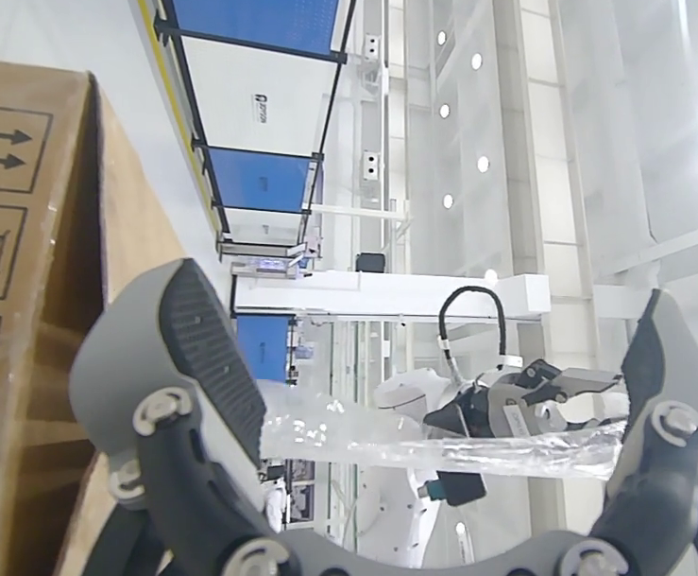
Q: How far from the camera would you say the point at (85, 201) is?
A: about 0.191 m
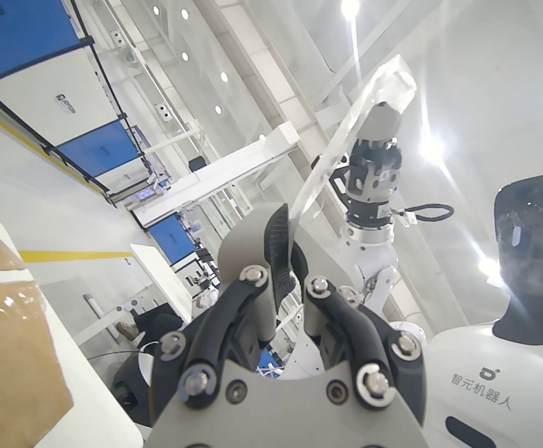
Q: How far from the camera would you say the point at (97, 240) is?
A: about 3.174 m
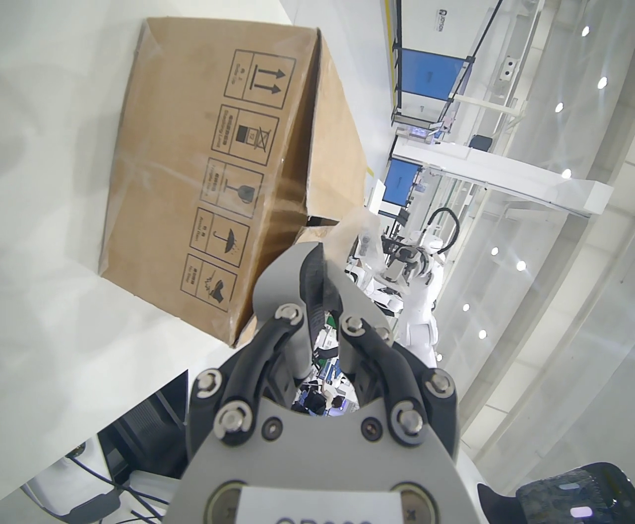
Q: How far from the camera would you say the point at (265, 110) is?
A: about 0.157 m
